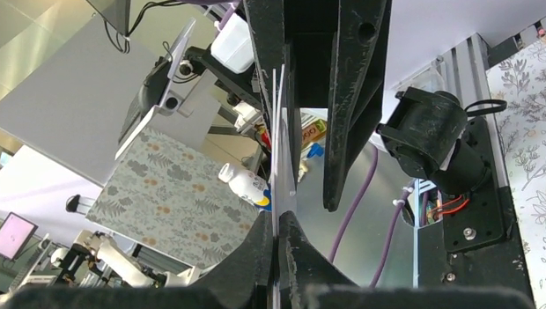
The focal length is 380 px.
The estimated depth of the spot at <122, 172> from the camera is 213.8cm.
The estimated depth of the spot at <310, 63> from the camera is 19.7cm.
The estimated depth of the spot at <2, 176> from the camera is 276.6cm.
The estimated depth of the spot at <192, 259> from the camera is 209.3cm.
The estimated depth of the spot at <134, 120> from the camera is 76.1cm.
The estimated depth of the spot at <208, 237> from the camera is 218.6cm.
